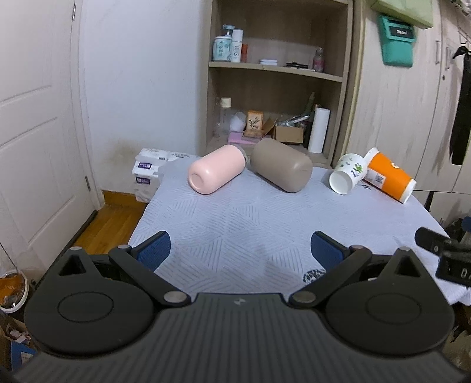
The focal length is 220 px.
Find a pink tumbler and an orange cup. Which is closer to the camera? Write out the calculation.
Pink tumbler: pixel (213, 171), depth: about 35.9 cm
Orange cup: pixel (388, 177), depth: about 40.3 cm
Depths: 35.9 < 40.3
Closer to the camera: pink tumbler
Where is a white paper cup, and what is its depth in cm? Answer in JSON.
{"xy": [350, 169], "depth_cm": 39.2}
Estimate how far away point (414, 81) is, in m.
0.532
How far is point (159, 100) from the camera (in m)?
1.063
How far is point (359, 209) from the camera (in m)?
0.366
